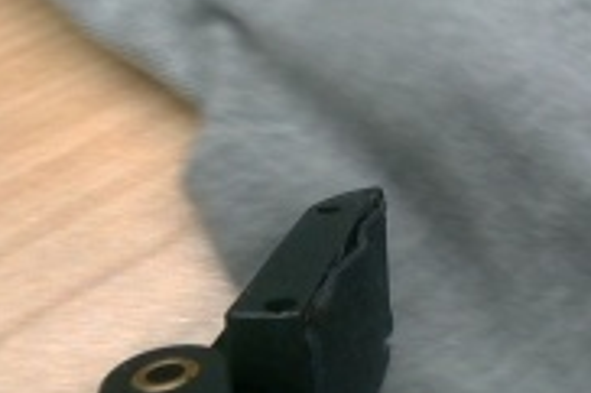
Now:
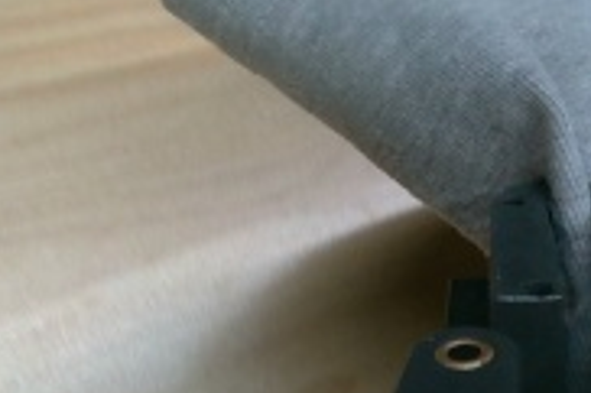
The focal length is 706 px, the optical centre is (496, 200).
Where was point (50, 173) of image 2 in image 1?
out of view
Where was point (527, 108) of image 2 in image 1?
moved
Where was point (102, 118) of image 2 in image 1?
out of view
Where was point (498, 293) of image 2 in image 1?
on the gripper
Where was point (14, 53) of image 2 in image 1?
out of view
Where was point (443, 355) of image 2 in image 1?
on the gripper
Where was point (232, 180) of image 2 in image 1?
out of view
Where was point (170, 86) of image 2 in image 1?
out of view
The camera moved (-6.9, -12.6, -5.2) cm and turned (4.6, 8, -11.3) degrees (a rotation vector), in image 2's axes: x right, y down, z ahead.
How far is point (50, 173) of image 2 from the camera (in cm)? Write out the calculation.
In image 1: out of view, so can't triangulate
Depth ≈ 18.4 cm
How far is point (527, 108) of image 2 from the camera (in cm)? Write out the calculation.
In image 1: it moved, so can't triangulate
Depth ≈ 10.5 cm
